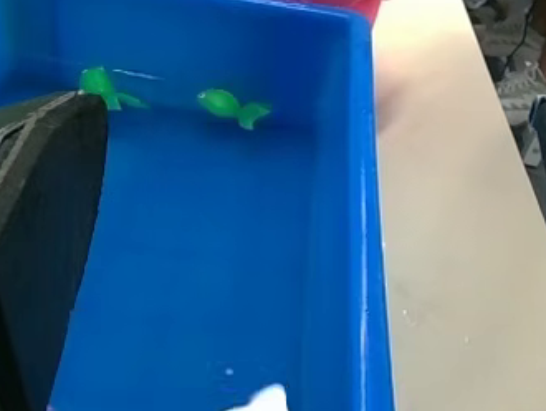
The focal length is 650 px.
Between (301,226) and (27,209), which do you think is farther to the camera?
(301,226)

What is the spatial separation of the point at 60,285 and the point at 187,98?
28.0cm

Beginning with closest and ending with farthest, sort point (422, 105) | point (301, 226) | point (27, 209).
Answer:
point (27, 209)
point (301, 226)
point (422, 105)

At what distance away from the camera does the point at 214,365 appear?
0.239 meters

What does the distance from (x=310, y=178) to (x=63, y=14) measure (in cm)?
15.3

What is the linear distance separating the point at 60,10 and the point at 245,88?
0.341 feet

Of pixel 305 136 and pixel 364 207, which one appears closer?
pixel 364 207

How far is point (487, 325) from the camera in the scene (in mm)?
282

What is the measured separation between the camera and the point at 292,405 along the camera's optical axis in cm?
23.1

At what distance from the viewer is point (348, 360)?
0.177 m

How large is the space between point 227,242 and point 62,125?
0.698 ft

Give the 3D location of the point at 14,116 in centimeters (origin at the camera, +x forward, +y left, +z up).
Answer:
(7.6, 3.0, 1.0)

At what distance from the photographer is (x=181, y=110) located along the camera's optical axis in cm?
35.1

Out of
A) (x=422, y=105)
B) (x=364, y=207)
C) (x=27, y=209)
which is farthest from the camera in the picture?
(x=422, y=105)

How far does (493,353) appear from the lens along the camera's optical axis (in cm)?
27.1

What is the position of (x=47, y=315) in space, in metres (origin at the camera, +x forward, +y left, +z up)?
(0.073, 0.025, -0.012)

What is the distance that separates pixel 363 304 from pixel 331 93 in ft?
0.519

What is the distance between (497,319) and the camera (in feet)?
0.936

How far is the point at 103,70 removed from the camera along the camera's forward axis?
0.345 metres

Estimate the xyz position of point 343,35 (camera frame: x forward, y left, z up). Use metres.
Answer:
(0.324, -0.036, 0.086)

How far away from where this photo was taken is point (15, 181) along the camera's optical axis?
0.065 metres

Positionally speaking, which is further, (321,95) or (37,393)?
(321,95)

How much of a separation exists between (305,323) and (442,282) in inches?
2.92
